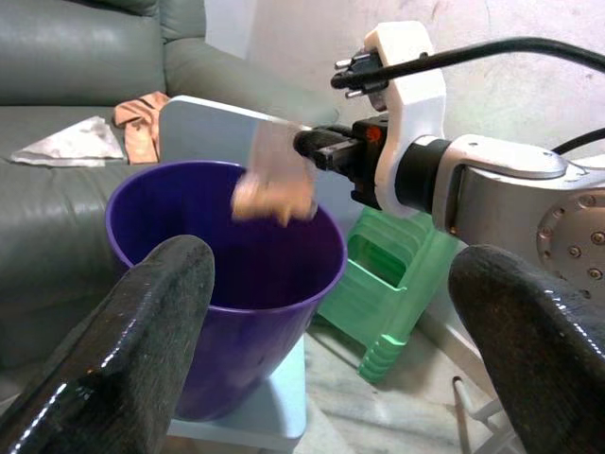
Q1. Distance from the surface at (345,164) to the surface at (400,276)? A rough figure will do. Write numbers in words.
A1. seventy-four centimetres

Q2. camera to the surface at (395,126) distance pls
A rough figure will do. Write numbers in words.
A2. twenty-two centimetres

Q3. distance camera the surface at (64,109)
A rough figure will do. Write numbers in words.
A3. eighty-nine centimetres

Q4. How far does the camera sit from the surface at (160,228)? A rough figure will do. Write numbers in words.
A4. fifty-four centimetres

Q5. please estimate depth for the surface at (345,164)
A rough figure will do. Write numbers in words.
A5. twenty-five centimetres

